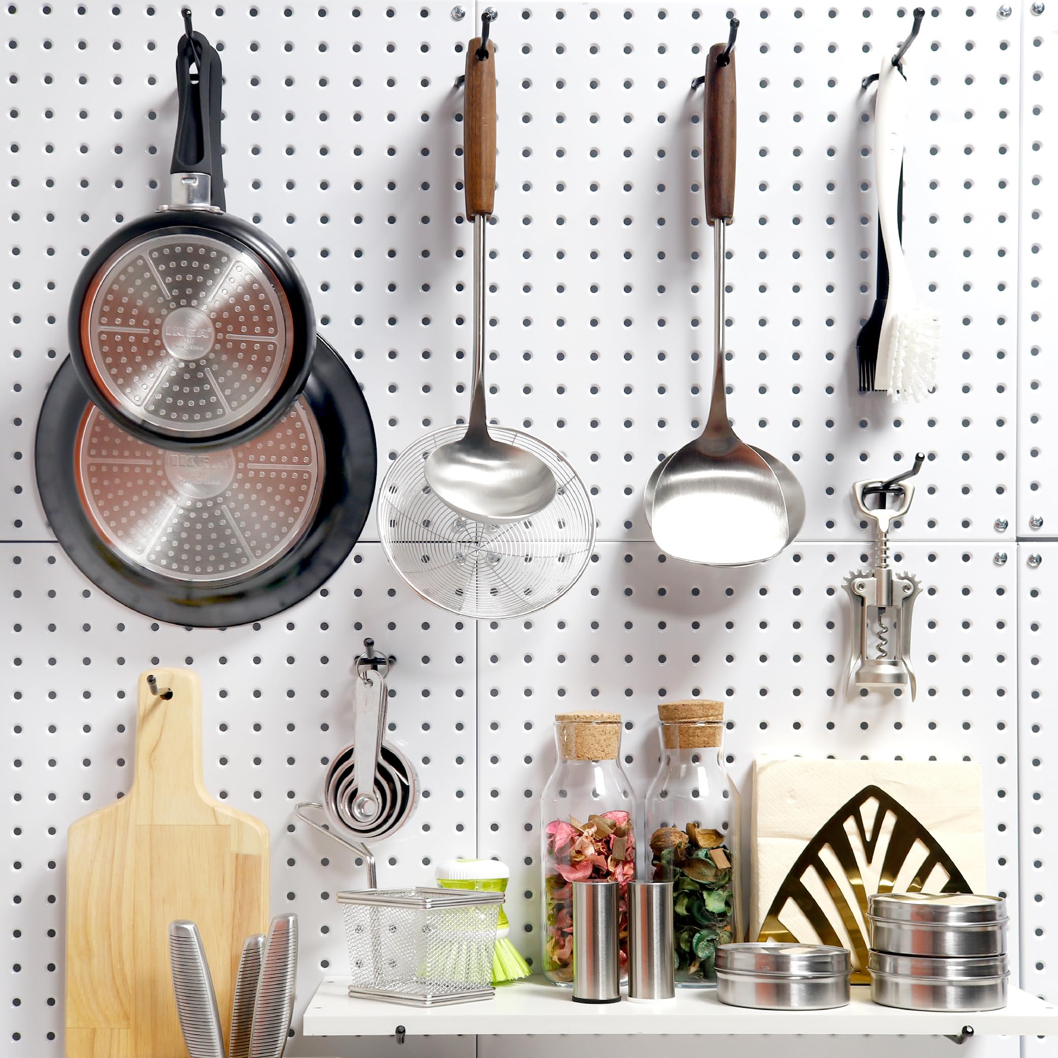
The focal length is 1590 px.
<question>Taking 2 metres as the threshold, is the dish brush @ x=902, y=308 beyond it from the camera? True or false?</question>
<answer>false</answer>
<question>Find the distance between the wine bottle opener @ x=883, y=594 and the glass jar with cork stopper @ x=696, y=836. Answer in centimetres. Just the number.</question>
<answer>23</answer>
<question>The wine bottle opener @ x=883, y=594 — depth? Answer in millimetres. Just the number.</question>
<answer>1192</answer>
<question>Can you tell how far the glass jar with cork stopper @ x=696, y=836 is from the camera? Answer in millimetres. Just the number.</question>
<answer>1136</answer>
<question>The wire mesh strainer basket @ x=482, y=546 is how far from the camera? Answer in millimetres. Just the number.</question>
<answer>1184</answer>
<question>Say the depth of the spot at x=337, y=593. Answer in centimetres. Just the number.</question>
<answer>120</answer>
